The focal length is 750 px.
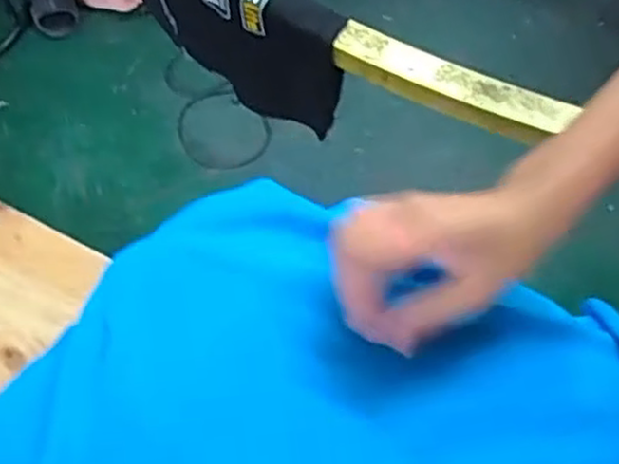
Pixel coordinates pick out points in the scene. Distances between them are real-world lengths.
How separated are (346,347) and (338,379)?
0.062 feet

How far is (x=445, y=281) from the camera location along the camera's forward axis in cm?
41.4

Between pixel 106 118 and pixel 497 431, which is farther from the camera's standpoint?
pixel 106 118

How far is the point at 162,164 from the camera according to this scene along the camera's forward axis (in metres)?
1.540

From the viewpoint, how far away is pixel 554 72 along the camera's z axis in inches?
69.59

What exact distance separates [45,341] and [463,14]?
1.347m

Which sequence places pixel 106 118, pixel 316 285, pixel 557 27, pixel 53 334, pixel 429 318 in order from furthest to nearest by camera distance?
1. pixel 557 27
2. pixel 106 118
3. pixel 53 334
4. pixel 316 285
5. pixel 429 318

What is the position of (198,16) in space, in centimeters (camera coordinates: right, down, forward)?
(-13.6, -26.6, 91.5)

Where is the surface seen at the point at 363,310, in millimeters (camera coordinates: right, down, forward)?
(29, 42, 405)

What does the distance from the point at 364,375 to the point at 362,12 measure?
1.292 m

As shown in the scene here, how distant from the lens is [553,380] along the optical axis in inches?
17.39

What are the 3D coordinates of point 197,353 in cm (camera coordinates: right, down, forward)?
(-6.4, 7.0, 44.2)

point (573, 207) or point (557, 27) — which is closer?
point (573, 207)

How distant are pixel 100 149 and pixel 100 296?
3.643 feet

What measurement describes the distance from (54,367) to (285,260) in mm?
147

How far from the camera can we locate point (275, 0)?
2.649 feet

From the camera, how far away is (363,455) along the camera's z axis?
42.0 centimetres

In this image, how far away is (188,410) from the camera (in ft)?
1.417

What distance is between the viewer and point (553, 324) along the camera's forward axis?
47.9 cm

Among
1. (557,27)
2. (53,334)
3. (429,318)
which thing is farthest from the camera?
(557,27)

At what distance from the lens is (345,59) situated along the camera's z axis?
0.806 meters

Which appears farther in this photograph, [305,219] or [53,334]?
[53,334]

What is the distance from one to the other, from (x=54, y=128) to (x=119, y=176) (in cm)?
15.6
